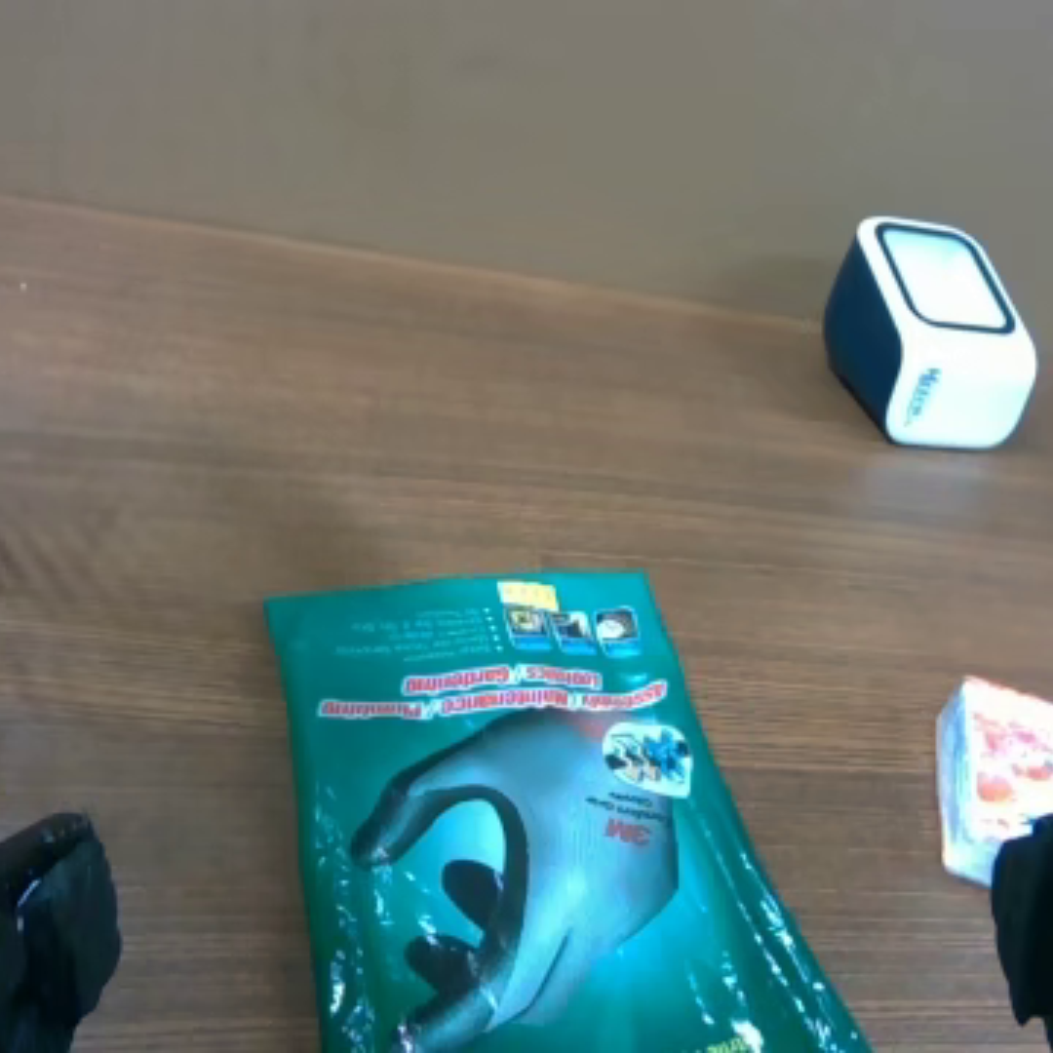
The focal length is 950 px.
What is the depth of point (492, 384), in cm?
49.1
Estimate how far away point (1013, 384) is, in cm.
51.8
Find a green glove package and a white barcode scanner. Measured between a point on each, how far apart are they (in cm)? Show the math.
Green glove package: at (545, 911), depth ≈ 24.4 cm
White barcode scanner: at (922, 326), depth ≈ 51.0 cm
Difference across the image ≈ 28.5 cm
Depth difference = 51.0 − 24.4 = 26.6 cm
Total distance = √(difference across the image² + depth difference²) = √(28.5² + 26.6²) = 39.0 cm
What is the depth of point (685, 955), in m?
0.244
